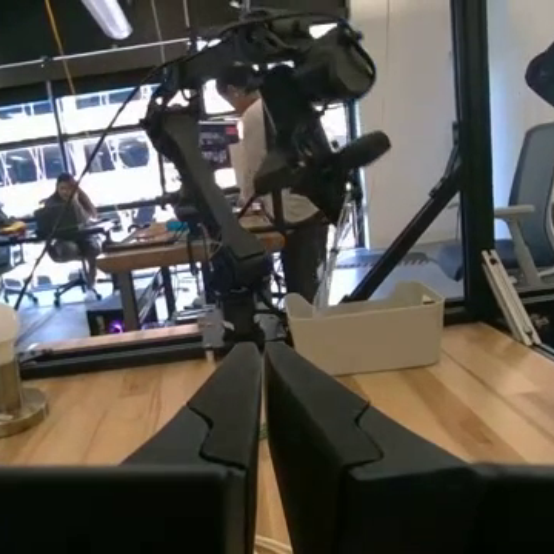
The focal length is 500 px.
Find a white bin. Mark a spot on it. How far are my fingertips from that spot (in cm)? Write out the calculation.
Where the fingertips would meet: pixel (263, 369), depth ~ 11.0 cm
White bin: pixel (376, 336), depth ~ 61.8 cm
Ahead = object depth - fingertip depth = 61.8 - 11.0 = 50.8 cm
Right of the fingertips ~ 18.7 cm
Down from the fingertips ~ 4.8 cm
Straight-line distance = sqrt(ahead**2 + right**2 + down**2) = sqrt(50.8**2 + 18.7**2 + 4.8**2) = 54.3 cm
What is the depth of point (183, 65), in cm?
70.9
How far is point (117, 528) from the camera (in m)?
0.036
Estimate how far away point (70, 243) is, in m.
3.823
